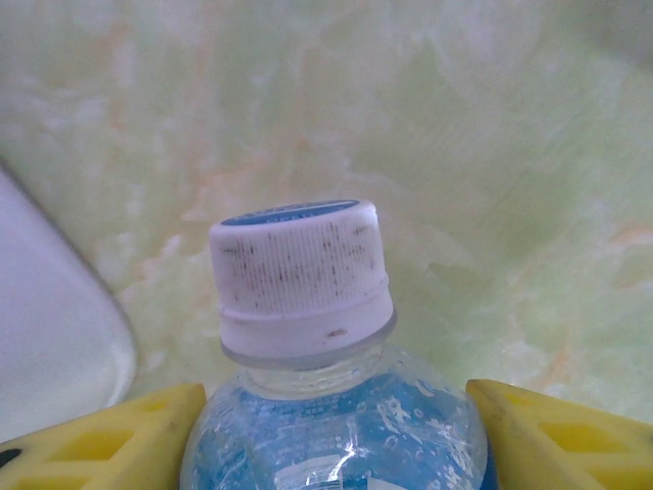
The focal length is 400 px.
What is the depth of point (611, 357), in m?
0.117
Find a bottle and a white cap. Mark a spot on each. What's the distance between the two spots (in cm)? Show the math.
Bottle: at (328, 407), depth ≈ 7.0 cm
White cap: at (300, 270), depth ≈ 6.6 cm
Gap in the image plane ≈ 2.5 cm
Depth gap = 7.0 − 6.6 = 0.4 cm
Straight-line distance = √(gap in the image plane² + depth gap²) = √(2.5² + 0.4²) = 2.5 cm
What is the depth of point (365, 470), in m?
0.064
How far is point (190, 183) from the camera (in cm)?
17.6
